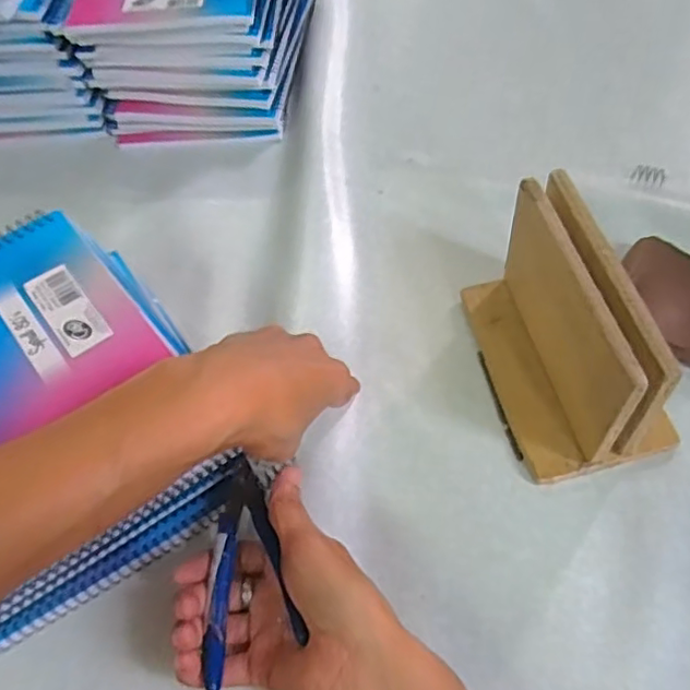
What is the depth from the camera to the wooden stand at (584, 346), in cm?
40.3
